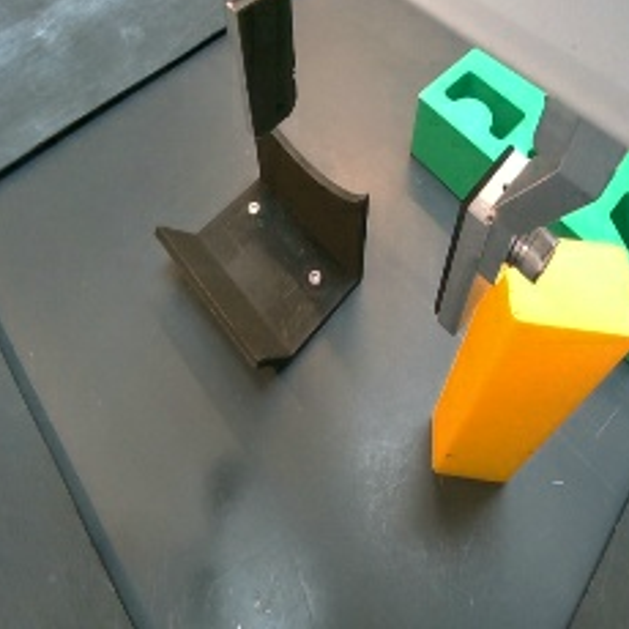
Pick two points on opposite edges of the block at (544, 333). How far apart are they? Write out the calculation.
Actual span ~ 15.2 cm
Edges: (432, 456), (622, 249)
Span in the image = sqrt((622 - 432)**2 + (456 - 249)**2) = 281 px
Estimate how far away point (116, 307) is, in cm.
33.4
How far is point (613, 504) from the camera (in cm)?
27.3
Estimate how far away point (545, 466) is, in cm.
28.3
